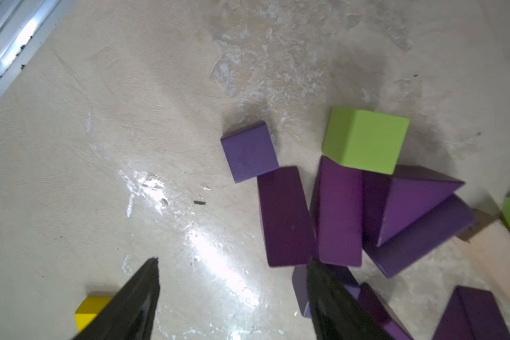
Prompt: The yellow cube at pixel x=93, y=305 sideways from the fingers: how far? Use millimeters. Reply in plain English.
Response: Compared with the fingertips, the yellow cube at pixel x=93, y=305 sits off to the side by 112mm to the left.

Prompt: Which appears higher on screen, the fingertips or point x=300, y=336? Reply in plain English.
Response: The fingertips are higher in the photo.

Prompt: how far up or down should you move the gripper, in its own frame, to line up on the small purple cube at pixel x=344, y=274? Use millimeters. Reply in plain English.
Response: The up/down move of the end effector in its own frame that lines it up with the small purple cube at pixel x=344, y=274 is 43mm down.

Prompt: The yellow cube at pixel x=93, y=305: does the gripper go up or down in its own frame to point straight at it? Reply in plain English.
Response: To aim directly at the yellow cube at pixel x=93, y=305, the end effector must shift, in its own frame, down.

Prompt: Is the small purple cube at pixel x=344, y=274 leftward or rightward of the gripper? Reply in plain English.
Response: To bring the tool in line with the small purple cube at pixel x=344, y=274, nudge it right.

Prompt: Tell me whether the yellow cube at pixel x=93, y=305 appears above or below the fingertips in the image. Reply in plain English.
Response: The yellow cube at pixel x=93, y=305 appears below the fingertips in the image.

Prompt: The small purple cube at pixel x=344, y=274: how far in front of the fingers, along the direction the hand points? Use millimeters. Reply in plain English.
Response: The approach depth from the fingertips to the small purple cube at pixel x=344, y=274 is about 25mm.

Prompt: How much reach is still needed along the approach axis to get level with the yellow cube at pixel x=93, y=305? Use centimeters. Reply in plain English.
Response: Moving straight along its axis, the tool tip reaches the level of the yellow cube at pixel x=93, y=305 after 3.4cm.

